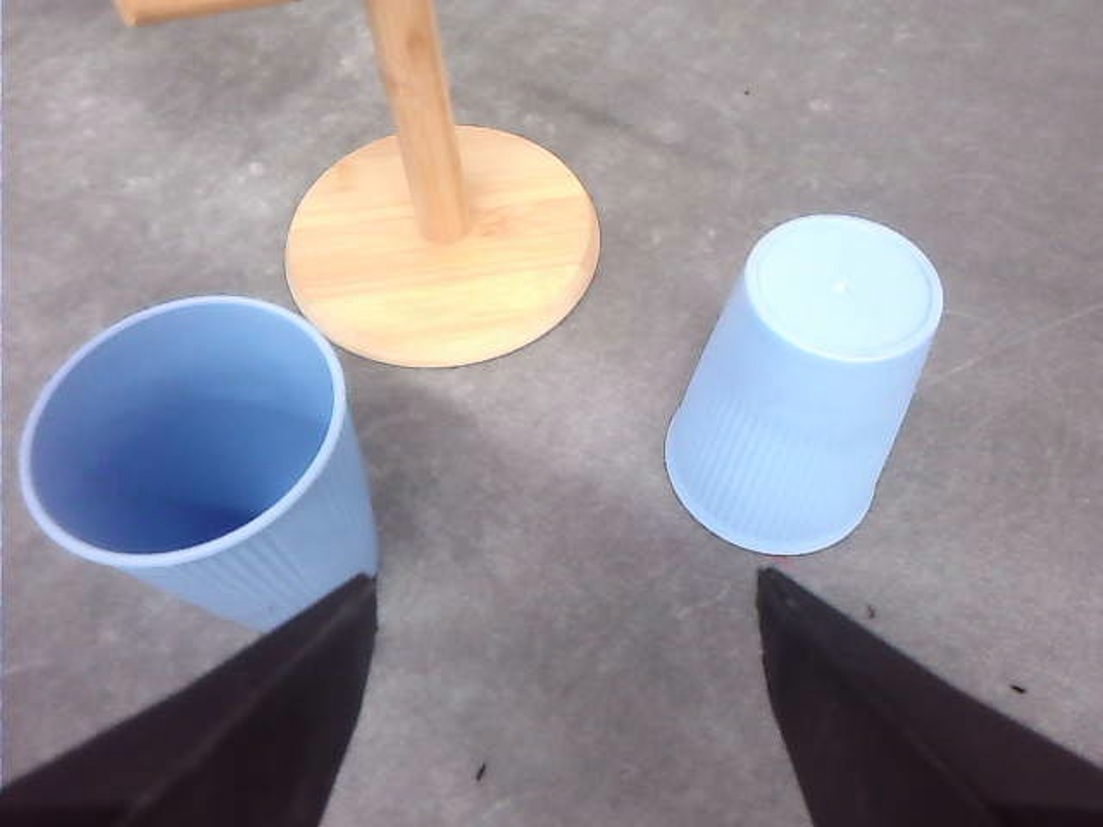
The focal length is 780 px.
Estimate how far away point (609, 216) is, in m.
0.395
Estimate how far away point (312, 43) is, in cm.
47.4
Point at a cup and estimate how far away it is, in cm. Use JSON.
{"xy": [190, 452], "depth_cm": 26.3}
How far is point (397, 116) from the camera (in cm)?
30.9
